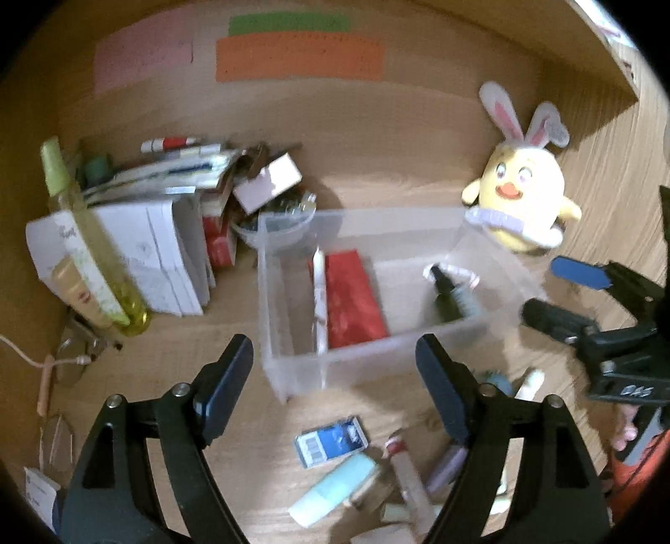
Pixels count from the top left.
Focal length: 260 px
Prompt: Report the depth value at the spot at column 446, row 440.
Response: 6.5 inches

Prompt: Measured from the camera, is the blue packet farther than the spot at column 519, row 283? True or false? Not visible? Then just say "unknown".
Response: false

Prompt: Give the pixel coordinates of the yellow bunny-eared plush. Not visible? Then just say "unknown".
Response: column 521, row 204

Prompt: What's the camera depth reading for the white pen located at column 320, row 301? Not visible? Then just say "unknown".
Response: 9.2 inches

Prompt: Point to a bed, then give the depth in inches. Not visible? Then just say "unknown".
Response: unknown

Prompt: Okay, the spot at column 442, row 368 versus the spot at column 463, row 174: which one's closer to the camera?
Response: the spot at column 442, row 368

